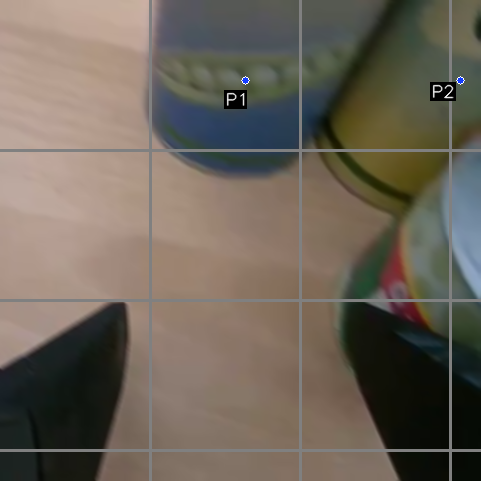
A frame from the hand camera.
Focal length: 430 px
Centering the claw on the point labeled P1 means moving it 2mm to the right and 56mm up.
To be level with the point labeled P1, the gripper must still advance 35mm.
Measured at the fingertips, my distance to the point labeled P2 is 86mm.
